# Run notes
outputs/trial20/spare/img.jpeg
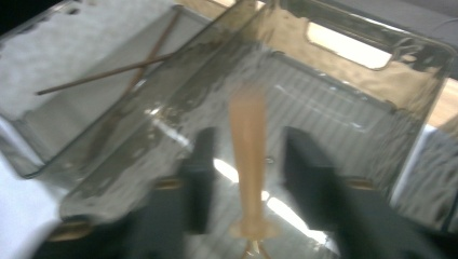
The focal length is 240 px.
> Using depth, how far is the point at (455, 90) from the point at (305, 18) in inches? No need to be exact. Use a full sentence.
The direct distance between the point at (455, 90) and the point at (305, 18) works out to 7 inches.
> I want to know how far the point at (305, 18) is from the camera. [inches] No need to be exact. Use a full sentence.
The distance between the lens and the point at (305, 18) is 9 inches.
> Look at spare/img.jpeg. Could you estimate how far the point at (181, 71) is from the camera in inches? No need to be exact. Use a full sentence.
Seen from the camera, the point at (181, 71) lies at a depth of 8 inches.
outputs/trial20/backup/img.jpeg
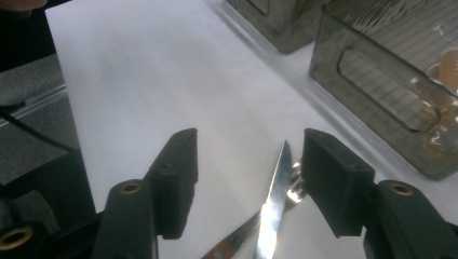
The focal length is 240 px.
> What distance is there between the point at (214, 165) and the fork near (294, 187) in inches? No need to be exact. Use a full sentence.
The 3D distance between the point at (214, 165) and the fork near (294, 187) comes to 3 inches.
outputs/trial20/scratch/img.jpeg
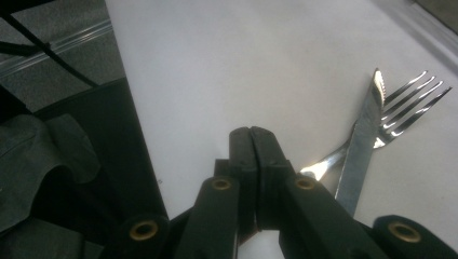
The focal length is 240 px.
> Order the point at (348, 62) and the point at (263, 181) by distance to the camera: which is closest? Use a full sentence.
In this photo, of the point at (348, 62) and the point at (263, 181), the one closer to the camera is the point at (263, 181).
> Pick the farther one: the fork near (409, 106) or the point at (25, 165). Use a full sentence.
Comparing the point at (25, 165) and the fork near (409, 106), the more distant object is the point at (25, 165).
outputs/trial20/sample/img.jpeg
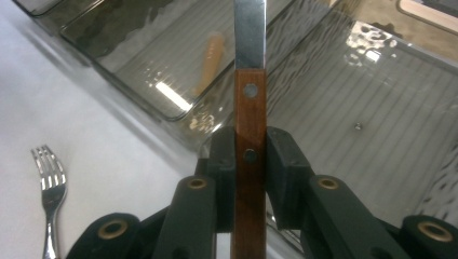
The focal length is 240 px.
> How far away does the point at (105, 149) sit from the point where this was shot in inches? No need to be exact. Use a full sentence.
The z-distance from the camera to the point at (105, 149) is 9 inches.
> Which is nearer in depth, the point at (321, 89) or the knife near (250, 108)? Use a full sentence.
Between the point at (321, 89) and the knife near (250, 108), the one closer to the camera is the knife near (250, 108).
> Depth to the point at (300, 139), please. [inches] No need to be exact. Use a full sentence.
Along the camera's viewing axis, the point at (300, 139) is 9 inches out.
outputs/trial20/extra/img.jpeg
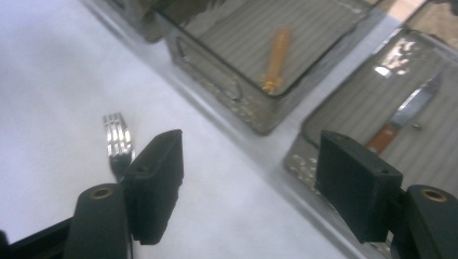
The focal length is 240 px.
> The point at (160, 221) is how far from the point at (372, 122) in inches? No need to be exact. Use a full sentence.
The actual distance between the point at (372, 122) and the point at (160, 221) is close to 10 inches.
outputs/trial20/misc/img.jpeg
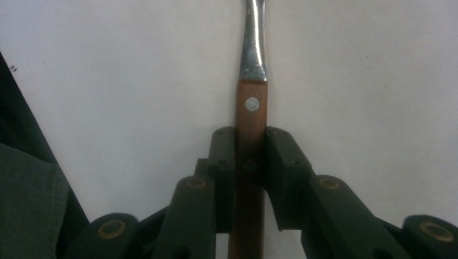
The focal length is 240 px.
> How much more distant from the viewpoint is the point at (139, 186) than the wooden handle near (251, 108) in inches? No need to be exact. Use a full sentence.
The point at (139, 186) is more remote from the camera than the wooden handle near (251, 108) by 1 inch.
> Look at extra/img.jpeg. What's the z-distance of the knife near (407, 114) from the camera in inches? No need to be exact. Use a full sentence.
Along the camera's viewing axis, the knife near (407, 114) is 10 inches out.
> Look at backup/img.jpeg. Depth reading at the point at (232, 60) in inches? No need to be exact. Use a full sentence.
The point at (232, 60) is at a depth of 11 inches.
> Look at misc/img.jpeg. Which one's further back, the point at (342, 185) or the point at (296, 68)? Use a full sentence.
Out of the point at (342, 185) and the point at (296, 68), the one further from the camera is the point at (296, 68).
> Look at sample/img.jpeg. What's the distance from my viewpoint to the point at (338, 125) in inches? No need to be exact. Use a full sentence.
Along the camera's viewing axis, the point at (338, 125) is 9 inches out.
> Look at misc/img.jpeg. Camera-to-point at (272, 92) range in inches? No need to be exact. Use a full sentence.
The camera sees the point at (272, 92) at a depth of 4 inches.
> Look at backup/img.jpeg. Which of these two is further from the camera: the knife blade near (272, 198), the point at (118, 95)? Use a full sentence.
Measured from the camera, the farther of the knife blade near (272, 198) and the point at (118, 95) is the point at (118, 95).
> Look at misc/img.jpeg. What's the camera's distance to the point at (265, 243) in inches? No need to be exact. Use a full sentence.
The point at (265, 243) is at a depth of 4 inches.
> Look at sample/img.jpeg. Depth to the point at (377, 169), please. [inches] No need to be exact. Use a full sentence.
The photo places the point at (377, 169) at a depth of 8 inches.
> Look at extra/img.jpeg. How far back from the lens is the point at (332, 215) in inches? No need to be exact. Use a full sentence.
The distance from the camera to the point at (332, 215) is 8 inches.
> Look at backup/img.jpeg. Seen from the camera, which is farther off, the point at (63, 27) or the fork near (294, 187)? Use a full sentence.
Depth comparison of the point at (63, 27) and the fork near (294, 187): the farther is the point at (63, 27).
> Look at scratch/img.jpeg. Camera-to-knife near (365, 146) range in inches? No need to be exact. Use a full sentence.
Looking through the camera, the knife near (365, 146) is about 6 inches away.
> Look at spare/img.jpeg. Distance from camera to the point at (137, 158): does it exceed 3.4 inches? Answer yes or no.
yes
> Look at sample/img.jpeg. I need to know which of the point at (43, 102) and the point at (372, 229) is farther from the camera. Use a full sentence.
Of the point at (43, 102) and the point at (372, 229), the one sitting further away is the point at (43, 102).
